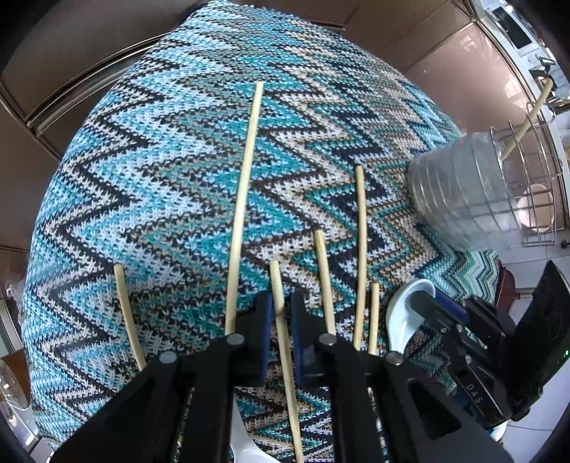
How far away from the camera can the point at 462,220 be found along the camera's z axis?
0.136 meters

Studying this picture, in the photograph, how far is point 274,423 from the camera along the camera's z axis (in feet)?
0.362

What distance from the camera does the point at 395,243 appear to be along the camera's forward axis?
0.158 metres

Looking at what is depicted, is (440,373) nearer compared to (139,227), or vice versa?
(139,227)

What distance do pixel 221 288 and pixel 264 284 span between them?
0.97 inches

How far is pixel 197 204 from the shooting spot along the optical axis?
114 millimetres

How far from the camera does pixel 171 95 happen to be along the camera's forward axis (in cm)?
11.4

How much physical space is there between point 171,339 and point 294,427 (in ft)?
0.346

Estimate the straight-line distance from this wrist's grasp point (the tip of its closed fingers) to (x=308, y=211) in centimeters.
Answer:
5.5

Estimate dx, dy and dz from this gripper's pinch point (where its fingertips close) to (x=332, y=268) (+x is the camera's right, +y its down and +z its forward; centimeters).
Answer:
(3.2, -1.7, 0.6)

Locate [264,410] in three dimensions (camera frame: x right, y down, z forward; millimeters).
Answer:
(-12, 111, 110)

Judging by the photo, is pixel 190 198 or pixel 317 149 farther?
pixel 317 149

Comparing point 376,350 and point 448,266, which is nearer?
point 376,350

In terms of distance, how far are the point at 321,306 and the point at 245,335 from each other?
2.37 inches

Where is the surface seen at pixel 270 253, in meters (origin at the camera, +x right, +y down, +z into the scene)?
(-0.006, 0.008, 0.125)

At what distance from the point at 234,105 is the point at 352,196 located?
0.106 meters

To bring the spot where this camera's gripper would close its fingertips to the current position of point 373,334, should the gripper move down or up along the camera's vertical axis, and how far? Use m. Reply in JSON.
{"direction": "down", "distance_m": 0.033}

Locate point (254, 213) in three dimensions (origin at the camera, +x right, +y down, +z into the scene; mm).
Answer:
(-16, -15, 125)

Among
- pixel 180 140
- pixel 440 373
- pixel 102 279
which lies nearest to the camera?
pixel 102 279

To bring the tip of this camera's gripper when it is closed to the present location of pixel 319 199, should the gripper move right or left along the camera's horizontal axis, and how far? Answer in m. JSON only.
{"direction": "right", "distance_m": 0.024}

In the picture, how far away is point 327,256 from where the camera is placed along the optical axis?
0.136 metres

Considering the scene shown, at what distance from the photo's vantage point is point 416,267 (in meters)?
0.164

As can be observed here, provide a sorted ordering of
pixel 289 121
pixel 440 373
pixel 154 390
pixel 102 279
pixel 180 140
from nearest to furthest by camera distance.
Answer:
pixel 154 390
pixel 102 279
pixel 180 140
pixel 289 121
pixel 440 373

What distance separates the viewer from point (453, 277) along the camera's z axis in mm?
187

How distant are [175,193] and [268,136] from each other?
7.0cm

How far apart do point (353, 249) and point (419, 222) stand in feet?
0.281

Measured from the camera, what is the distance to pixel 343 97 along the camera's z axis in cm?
16.1
